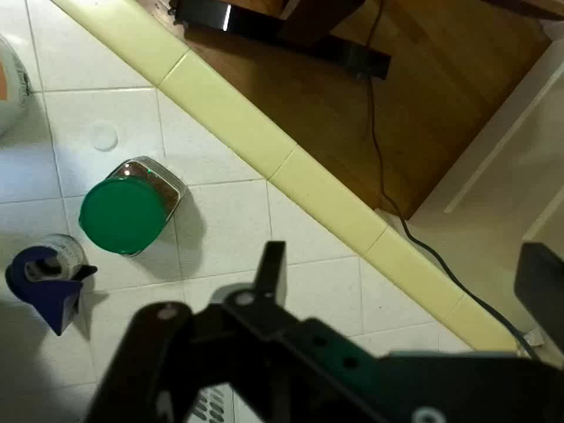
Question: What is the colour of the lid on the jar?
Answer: Green

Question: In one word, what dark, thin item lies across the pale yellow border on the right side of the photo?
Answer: Cable

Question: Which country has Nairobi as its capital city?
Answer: Kenya

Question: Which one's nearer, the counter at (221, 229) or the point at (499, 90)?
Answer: Should be the counter at (221, 229).

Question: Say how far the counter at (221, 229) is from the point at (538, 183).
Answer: Around 997 mm.

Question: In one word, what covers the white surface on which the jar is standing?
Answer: Tiles

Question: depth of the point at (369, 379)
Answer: The camera is 78 mm from the point at (369, 379).

